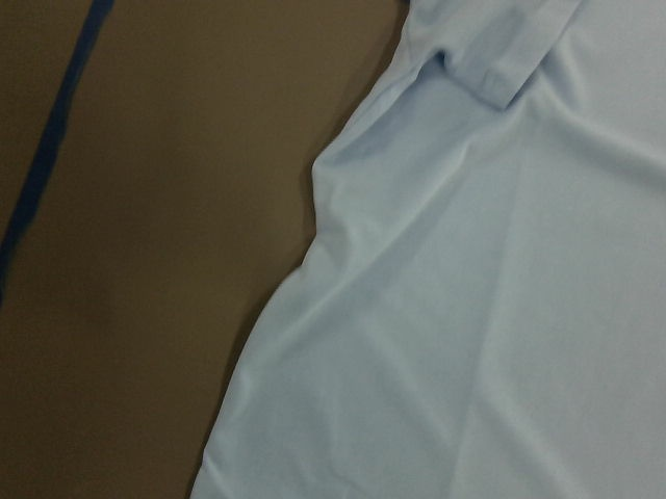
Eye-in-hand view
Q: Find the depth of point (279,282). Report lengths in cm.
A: about 26.2 cm
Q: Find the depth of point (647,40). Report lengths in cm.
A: about 31.9 cm
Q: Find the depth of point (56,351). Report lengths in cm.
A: about 23.6 cm
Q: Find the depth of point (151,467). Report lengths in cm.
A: about 24.3 cm
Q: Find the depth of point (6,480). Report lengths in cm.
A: about 22.9 cm
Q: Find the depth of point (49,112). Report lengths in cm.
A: about 24.1 cm
